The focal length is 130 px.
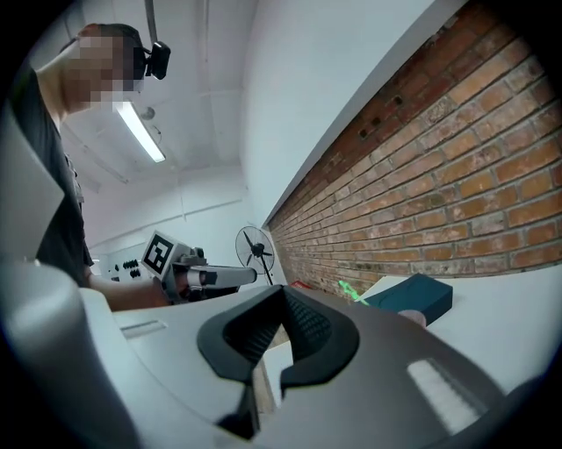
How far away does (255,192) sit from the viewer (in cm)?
212.7

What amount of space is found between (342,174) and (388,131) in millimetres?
307

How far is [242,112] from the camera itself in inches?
61.83

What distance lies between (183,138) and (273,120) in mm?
2013

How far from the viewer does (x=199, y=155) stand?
2.291 meters

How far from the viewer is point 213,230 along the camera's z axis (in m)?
2.461

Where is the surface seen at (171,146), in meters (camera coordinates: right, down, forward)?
(-2.006, -1.357, 1.766)

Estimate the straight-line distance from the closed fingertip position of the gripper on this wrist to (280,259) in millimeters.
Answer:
2370

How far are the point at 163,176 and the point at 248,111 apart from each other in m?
2.516

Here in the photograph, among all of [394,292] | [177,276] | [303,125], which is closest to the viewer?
[177,276]

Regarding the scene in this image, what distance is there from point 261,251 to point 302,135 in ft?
5.661

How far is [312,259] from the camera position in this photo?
3.943 feet

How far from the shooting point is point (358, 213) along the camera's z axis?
60.1 centimetres

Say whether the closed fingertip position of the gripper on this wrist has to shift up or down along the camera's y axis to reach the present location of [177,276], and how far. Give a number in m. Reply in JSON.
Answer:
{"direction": "down", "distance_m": 0.033}

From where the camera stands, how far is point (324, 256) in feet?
3.245

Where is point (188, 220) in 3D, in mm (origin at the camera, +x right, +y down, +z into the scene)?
(-1922, -16, 2347)

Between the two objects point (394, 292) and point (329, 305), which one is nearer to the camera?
point (329, 305)

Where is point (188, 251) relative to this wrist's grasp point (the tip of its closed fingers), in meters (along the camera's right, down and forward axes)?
(-0.168, 0.002, 0.104)

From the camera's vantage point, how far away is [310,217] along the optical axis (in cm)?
104.9

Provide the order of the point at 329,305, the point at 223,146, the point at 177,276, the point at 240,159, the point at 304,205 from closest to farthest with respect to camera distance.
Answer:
the point at 329,305
the point at 177,276
the point at 304,205
the point at 223,146
the point at 240,159

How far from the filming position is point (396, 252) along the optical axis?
446 mm

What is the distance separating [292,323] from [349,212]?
678 millimetres

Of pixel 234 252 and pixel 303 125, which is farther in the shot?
pixel 234 252

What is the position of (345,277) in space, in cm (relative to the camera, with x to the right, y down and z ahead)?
(41.6, 37.7, 80.0)

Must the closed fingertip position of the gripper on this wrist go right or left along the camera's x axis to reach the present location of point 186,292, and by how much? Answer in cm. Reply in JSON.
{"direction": "left", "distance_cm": 15.1}

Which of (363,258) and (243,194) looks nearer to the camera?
(363,258)

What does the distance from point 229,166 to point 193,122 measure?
1287mm
